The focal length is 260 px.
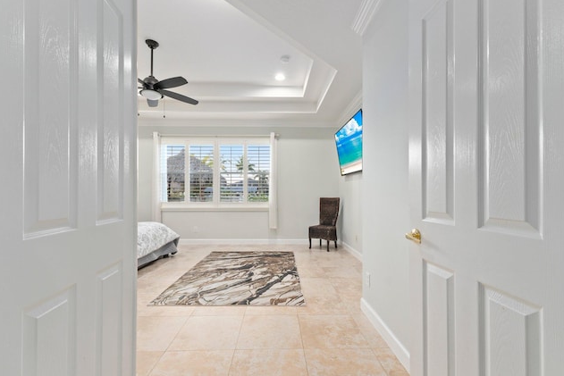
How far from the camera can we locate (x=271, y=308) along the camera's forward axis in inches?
93.7

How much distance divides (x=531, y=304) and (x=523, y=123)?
1.49ft

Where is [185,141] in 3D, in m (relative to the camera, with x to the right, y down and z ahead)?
(-2.08, -1.00, 5.54)

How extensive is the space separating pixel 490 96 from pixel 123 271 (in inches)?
56.8

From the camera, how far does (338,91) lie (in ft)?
12.7

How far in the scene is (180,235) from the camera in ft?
17.9

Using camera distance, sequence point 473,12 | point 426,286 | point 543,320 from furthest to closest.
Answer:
1. point 426,286
2. point 473,12
3. point 543,320

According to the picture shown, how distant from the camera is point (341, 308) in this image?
2.37 meters

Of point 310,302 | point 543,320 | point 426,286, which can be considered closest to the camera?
point 543,320

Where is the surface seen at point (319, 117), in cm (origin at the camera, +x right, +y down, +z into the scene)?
(76, -143, 520)

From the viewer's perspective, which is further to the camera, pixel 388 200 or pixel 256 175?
pixel 256 175

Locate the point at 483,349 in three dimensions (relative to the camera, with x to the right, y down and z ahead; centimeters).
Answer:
(61, 49, 78)

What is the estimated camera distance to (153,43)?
3134 mm

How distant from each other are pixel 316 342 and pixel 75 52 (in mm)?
2038

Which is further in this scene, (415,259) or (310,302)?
(310,302)

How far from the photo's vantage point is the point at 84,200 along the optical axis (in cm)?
82

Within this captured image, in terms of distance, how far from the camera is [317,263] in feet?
12.8

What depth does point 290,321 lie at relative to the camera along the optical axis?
6.99ft

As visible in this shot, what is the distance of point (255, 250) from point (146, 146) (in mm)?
3205

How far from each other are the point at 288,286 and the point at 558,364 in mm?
2543

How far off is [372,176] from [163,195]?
4.69 metres

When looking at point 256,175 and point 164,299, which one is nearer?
point 164,299

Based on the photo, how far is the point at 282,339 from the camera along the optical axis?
73.4 inches
